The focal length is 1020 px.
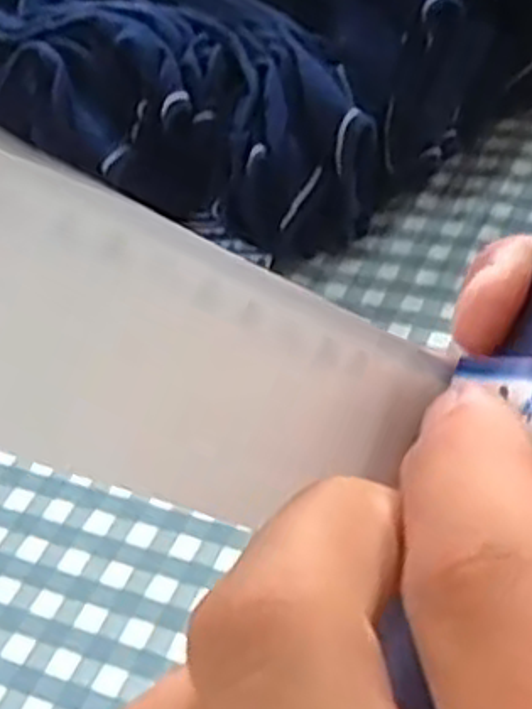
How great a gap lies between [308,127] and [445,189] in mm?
122

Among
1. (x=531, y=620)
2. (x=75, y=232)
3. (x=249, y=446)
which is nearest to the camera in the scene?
(x=531, y=620)

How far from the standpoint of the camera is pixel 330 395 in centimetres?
15.2

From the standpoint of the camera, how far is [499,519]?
11.4cm

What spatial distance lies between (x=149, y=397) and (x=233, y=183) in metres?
0.35

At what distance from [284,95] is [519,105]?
195 millimetres

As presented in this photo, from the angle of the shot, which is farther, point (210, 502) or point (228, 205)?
point (228, 205)

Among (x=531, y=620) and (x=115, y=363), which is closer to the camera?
(x=531, y=620)

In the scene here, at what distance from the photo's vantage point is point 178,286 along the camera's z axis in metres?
0.13

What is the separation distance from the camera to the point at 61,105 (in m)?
0.48

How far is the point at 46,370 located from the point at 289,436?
0.136 feet

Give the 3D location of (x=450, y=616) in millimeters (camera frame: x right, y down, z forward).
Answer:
(19, 28, 107)

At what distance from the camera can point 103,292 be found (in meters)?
0.13

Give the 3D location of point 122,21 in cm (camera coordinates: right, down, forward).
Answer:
(-6.6, -15.2, 47.8)

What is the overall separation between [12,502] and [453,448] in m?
0.31

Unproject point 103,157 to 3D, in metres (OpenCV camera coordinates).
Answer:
(-0.075, -0.089, 0.472)

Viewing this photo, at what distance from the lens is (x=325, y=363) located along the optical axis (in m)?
0.15

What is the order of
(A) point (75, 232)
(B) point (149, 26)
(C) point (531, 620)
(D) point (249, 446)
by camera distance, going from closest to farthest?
1. (C) point (531, 620)
2. (A) point (75, 232)
3. (D) point (249, 446)
4. (B) point (149, 26)

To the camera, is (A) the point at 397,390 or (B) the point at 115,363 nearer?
(B) the point at 115,363

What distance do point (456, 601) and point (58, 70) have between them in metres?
0.42

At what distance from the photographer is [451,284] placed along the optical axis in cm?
48.5

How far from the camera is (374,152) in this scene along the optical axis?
469 mm

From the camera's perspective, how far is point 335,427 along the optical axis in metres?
0.15
